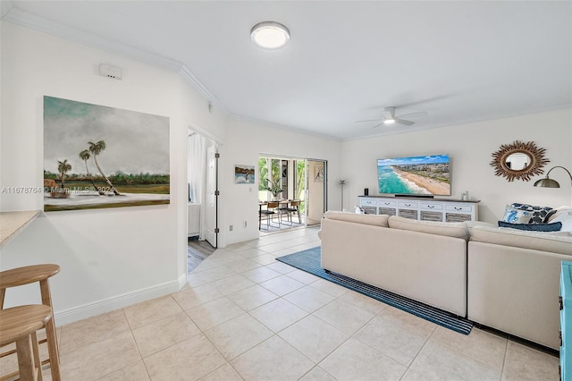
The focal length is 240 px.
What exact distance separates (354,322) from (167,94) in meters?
3.13

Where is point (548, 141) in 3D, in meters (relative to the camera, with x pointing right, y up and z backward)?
(4.78, 0.89, -4.41)

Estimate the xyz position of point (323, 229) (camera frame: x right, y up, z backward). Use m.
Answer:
(0.54, -0.55, -3.45)

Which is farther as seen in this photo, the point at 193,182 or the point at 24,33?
the point at 193,182

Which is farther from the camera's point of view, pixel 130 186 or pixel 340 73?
pixel 340 73

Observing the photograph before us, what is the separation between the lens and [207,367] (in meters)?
1.74

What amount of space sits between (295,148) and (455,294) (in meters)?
4.70

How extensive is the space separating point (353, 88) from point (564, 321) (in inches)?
126

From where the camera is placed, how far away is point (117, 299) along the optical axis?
2498 millimetres

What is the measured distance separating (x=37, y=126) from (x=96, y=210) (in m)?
0.86

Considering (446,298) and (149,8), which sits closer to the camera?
(149,8)

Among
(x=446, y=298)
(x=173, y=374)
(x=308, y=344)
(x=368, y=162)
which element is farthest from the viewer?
(x=368, y=162)

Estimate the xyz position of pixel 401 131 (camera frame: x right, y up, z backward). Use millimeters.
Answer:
(2999, 1517, -6266)

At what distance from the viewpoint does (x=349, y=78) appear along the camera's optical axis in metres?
3.20

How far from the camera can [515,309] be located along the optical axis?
2.00 metres

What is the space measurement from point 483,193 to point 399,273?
389 centimetres

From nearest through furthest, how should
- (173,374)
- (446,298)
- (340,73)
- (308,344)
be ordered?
(173,374) → (308,344) → (446,298) → (340,73)

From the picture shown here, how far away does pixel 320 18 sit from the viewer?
2.04m

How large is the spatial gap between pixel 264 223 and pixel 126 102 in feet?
18.7

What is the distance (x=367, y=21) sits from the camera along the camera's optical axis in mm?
2078

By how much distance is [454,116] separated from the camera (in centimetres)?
498

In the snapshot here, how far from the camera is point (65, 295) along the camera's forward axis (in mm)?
2234

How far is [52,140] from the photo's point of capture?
2.16 m
